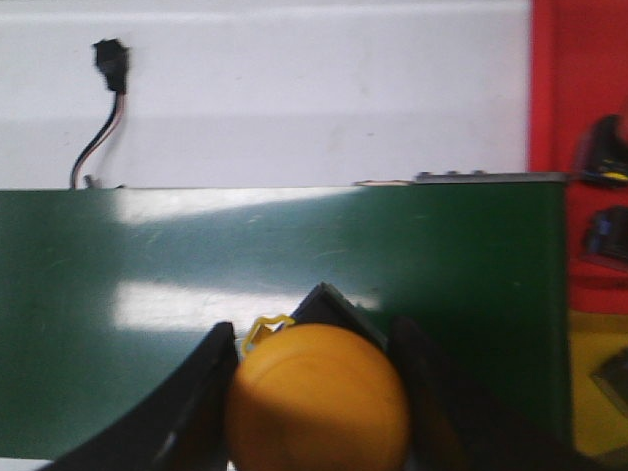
more distant: the surface at (405, 106) or the surface at (614, 126):
The surface at (405, 106)
the surface at (455, 48) depth:
34.9 cm
camera depth of the surface at (106, 227):
28.2 cm
depth reading for the surface at (195, 307):
26.9 cm
camera depth of the surface at (501, 223):
25.5 cm
Distance (the surface at (381, 189), the surface at (106, 227)):
15.7 cm
the surface at (195, 307) → the surface at (501, 223) length:
16.8 cm
